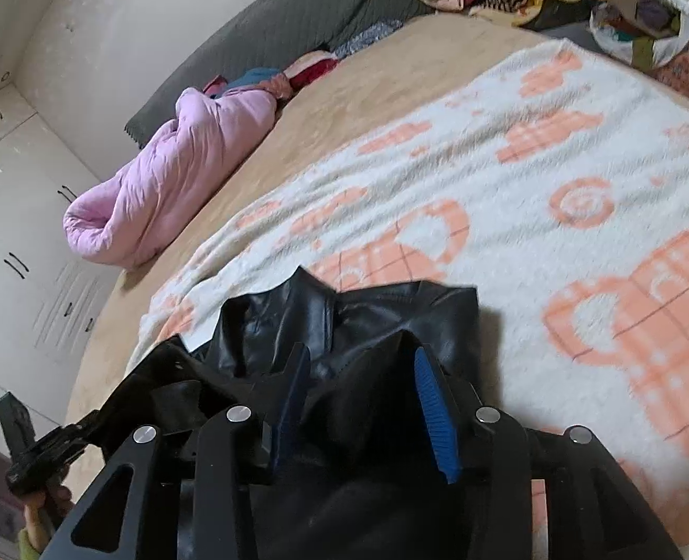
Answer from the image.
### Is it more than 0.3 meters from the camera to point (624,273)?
nope

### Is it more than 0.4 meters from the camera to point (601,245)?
nope

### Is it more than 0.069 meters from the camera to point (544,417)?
yep

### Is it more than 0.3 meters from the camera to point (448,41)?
yep

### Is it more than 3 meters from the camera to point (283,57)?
nope

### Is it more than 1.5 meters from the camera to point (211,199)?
nope

